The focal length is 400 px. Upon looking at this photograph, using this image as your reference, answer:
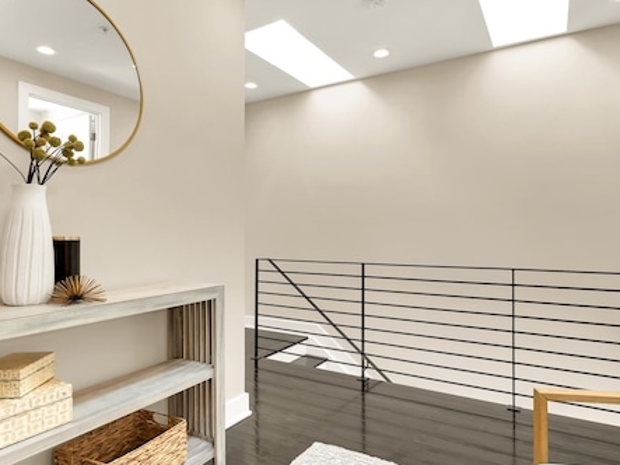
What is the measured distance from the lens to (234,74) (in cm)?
245

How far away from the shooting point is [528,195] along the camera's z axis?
3.53m

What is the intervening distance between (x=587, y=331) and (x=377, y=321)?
1828 mm

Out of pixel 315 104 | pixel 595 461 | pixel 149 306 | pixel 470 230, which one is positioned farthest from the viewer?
pixel 315 104

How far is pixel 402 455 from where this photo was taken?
204 cm

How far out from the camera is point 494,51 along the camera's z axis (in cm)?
365

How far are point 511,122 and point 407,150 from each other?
3.12 ft

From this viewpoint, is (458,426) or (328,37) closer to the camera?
(458,426)

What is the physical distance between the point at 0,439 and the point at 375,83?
4.11 metres

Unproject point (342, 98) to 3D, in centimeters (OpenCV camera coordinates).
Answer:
(35, -148, 443)

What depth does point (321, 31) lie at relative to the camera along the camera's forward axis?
130 inches

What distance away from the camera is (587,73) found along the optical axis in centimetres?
331

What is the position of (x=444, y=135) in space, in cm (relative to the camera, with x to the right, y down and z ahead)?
(130, -94, 389)

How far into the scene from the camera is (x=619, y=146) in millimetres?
3204

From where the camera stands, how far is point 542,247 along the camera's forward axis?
3472 mm

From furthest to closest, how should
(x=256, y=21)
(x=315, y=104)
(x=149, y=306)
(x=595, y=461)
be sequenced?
(x=315, y=104) > (x=256, y=21) > (x=595, y=461) > (x=149, y=306)

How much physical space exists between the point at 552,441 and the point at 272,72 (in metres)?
3.80

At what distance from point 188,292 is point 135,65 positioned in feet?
3.54

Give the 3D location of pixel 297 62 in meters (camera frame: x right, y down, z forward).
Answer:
(-0.13, -1.70, 4.02)

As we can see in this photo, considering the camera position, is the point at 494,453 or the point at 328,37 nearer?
the point at 494,453

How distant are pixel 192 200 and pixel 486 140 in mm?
2820

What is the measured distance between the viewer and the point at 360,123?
4.33 meters
